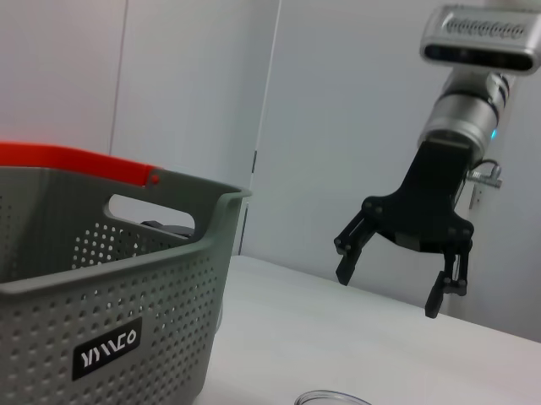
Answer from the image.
Estimate how far pixel (170,202) lies from the storage bin @ (111,287) in the physical scene. 21.4 centimetres
Estimate how far pixel (402,44) lies from pixel (206,23) in the physical scene. 34.5 centimetres
Estimate how far pixel (50,370) lies from pixel (67,349) in the physical scene. 1.3 centimetres
Estimate how far pixel (249,371) lies from pixel (477,228) in the physical scene. 54.3 centimetres
camera to the storage bin @ (111,287) distance pls 30.6 centimetres
